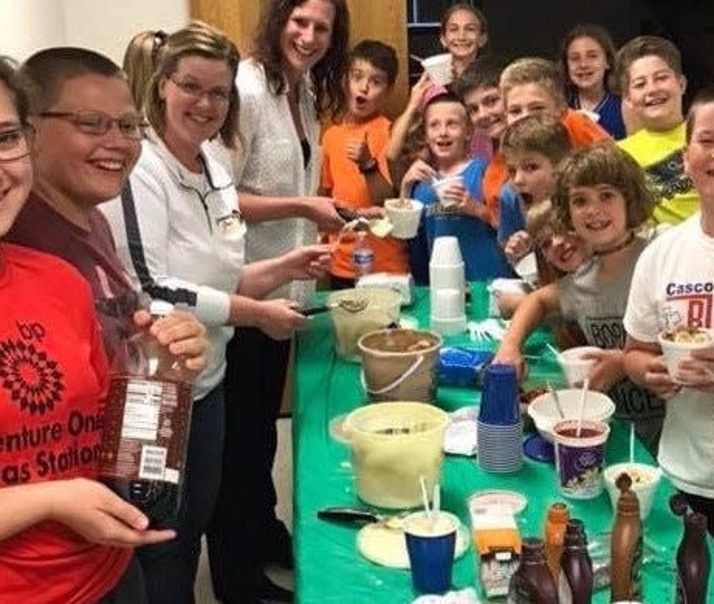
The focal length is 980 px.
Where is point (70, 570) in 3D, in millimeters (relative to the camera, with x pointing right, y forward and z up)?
(-398, 1366, -374)

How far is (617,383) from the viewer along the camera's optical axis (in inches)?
90.0

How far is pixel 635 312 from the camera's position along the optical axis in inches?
82.9

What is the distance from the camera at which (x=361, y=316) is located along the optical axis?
2644mm

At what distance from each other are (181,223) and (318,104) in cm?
109

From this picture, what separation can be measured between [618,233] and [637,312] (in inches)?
11.3

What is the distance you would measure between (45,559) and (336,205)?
1.85 metres

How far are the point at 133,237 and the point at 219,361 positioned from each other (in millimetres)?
423

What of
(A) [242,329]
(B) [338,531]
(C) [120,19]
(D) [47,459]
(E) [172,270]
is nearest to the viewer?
(D) [47,459]

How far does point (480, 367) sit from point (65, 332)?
4.08ft

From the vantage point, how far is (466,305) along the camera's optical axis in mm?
3065

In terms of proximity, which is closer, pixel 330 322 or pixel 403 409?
pixel 403 409

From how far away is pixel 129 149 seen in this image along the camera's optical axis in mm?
1805

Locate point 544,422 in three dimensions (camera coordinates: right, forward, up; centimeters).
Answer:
(38, 194, -24)

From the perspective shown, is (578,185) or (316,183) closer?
(578,185)

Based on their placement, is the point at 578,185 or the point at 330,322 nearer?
the point at 578,185

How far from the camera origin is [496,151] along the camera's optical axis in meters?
3.48

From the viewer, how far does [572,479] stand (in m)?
1.78

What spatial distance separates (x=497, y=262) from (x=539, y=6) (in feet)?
15.0

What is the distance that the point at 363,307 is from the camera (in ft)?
8.75

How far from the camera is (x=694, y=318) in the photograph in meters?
1.99

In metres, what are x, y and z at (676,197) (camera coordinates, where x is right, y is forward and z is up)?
(1.02, 3.09, 0.33)

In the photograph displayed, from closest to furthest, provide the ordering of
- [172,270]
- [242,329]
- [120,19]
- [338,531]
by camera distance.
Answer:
1. [338,531]
2. [172,270]
3. [242,329]
4. [120,19]
